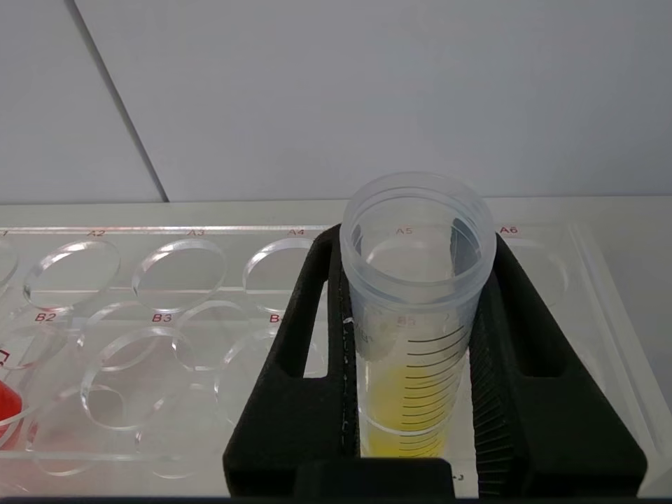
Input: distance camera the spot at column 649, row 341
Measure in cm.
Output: That's 19.4 centimetres.
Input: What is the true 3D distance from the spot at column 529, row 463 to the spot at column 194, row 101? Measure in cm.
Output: About 22.9 centimetres.
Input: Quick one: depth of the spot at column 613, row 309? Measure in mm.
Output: Maybe 207 millimetres.
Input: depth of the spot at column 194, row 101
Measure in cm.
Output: Looks like 24.0 centimetres.
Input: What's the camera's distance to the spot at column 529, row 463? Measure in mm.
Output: 64 millimetres, roughly.
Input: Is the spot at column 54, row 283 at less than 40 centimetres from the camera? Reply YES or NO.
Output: YES
